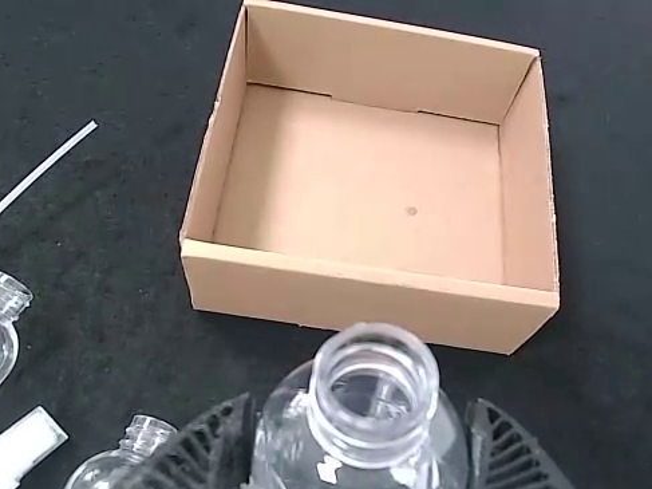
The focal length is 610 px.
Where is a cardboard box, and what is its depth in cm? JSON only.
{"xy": [359, 287], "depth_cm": 23.5}
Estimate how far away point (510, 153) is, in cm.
30.9
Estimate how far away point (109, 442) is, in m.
0.25
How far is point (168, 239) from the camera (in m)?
0.29
